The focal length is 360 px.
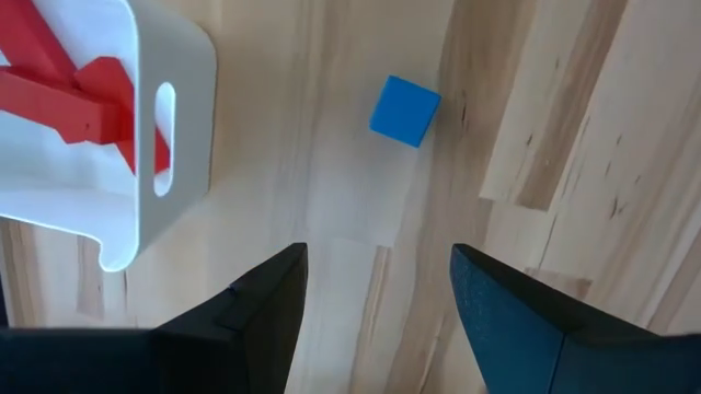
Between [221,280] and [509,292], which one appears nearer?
[509,292]

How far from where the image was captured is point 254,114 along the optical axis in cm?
23.0

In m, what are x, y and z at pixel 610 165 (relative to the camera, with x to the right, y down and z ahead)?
(0.155, -0.021, 0.211)

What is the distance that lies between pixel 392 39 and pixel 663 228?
0.666 ft

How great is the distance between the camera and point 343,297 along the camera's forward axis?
26.2 centimetres

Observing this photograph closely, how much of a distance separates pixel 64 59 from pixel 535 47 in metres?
0.29

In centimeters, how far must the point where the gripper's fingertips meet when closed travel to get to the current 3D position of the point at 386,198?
12.8

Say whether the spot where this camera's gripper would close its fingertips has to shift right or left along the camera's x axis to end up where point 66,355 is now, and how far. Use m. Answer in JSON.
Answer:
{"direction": "left", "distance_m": 0.038}

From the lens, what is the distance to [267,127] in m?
0.23

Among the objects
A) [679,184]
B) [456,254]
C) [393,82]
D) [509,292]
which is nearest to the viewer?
[509,292]

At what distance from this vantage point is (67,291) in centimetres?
29.6

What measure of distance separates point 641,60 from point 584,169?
0.06m

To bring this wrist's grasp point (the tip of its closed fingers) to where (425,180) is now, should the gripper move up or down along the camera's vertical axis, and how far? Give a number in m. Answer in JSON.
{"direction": "up", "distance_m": 0.032}

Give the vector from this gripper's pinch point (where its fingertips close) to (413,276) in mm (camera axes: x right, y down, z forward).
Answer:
(32, 35, 140)

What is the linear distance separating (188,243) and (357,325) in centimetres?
14.1

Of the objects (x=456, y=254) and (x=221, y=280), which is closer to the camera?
(x=456, y=254)

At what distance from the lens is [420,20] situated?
20.2cm

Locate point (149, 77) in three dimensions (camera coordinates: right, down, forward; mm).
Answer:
(-90, -54, 155)

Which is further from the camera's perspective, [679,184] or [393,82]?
[679,184]

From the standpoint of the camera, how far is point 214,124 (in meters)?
0.24

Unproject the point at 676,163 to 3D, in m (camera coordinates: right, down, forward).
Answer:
(0.190, -0.022, 0.206)

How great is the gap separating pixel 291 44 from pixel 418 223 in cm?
13.9

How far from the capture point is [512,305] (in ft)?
0.25

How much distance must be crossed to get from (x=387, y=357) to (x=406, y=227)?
0.357 ft

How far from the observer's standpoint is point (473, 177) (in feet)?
0.74

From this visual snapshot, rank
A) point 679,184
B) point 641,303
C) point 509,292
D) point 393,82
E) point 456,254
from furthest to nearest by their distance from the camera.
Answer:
point 641,303
point 679,184
point 393,82
point 456,254
point 509,292

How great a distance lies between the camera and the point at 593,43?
0.636ft
